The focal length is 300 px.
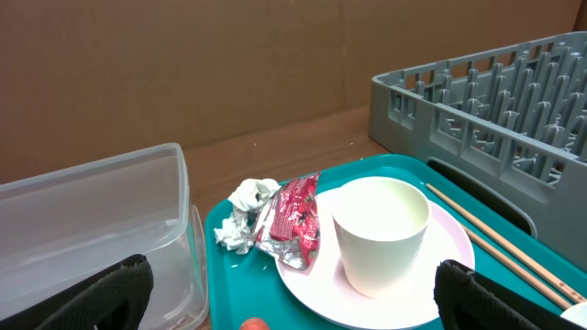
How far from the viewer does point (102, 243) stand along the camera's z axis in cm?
37.3

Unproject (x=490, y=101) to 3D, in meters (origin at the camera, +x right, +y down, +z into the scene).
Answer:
(0.361, -0.119, 0.544)

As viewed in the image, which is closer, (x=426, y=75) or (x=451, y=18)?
(x=426, y=75)

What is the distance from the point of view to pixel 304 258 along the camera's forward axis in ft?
0.929

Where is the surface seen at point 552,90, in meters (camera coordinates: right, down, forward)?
(0.489, -0.143, 0.558)

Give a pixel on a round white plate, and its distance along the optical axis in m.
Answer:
(316, 293), 0.266 m

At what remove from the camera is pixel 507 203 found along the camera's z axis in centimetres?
30.0

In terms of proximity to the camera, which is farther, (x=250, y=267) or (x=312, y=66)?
(x=312, y=66)

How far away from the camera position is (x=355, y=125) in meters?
0.598

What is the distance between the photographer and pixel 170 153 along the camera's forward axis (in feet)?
1.149

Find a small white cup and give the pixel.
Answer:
[381,237]

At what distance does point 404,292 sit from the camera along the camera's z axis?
25.8 cm

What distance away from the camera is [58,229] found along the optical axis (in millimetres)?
352

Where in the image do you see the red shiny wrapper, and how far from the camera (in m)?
[293, 220], 0.305 m

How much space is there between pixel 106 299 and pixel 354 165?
38.5 cm

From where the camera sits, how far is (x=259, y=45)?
1.830 ft

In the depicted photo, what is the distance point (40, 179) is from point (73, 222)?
62mm

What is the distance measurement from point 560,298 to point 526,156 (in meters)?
0.127

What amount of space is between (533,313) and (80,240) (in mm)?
446

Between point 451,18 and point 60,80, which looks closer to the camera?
point 60,80
